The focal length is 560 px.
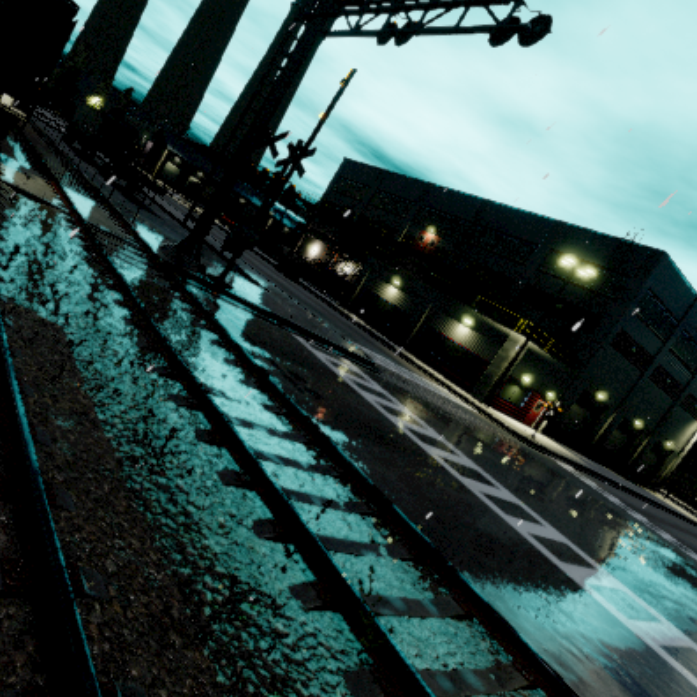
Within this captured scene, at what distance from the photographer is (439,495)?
10.6 meters

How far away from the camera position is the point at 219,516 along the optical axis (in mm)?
4852

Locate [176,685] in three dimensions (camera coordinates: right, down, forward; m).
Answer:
(-0.95, 1.85, 3.02)

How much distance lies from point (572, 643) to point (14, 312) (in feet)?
27.0

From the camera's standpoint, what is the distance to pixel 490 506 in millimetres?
12295

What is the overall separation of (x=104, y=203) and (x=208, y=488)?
1738 cm

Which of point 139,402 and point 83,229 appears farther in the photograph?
point 83,229

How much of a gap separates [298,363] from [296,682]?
1123cm

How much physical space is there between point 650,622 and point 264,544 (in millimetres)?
9545

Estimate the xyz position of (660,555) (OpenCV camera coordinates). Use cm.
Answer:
(1072, 717, 2067)

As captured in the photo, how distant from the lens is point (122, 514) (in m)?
4.18

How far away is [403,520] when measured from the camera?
6870 mm

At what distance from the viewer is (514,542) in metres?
10.7

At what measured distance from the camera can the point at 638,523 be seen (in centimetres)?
2602

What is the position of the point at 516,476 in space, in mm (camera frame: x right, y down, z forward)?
(5226, 4033, 18398)

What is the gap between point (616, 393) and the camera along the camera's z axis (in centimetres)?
4590

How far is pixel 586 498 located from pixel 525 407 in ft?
54.3

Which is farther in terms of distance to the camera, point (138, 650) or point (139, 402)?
point (139, 402)

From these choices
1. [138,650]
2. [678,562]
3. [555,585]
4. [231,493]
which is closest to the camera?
[138,650]

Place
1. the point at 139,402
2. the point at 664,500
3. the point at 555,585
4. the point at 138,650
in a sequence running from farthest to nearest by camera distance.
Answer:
the point at 664,500, the point at 555,585, the point at 139,402, the point at 138,650

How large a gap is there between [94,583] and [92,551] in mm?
326

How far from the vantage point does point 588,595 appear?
33.8ft

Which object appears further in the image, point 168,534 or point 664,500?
point 664,500
